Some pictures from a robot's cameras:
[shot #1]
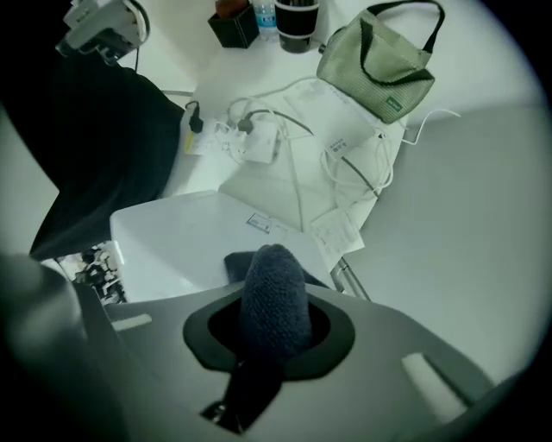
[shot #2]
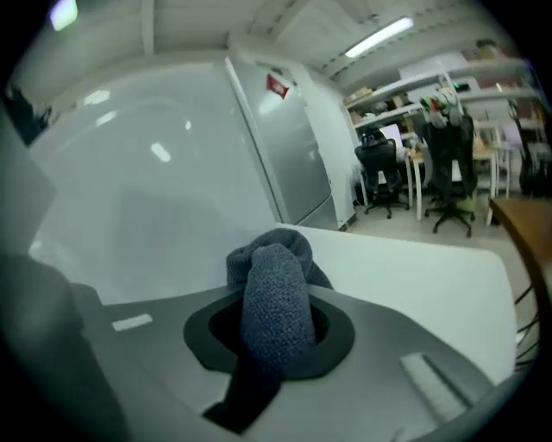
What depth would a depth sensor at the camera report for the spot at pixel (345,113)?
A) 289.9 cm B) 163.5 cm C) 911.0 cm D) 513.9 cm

B) 163.5 cm

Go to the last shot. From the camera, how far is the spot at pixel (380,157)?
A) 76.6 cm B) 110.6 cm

B) 110.6 cm

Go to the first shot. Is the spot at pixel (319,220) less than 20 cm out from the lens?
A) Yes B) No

B) No

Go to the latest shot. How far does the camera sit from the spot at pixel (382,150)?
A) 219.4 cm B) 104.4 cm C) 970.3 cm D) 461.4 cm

B) 104.4 cm

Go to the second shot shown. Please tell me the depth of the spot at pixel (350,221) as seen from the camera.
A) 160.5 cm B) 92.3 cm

A) 160.5 cm

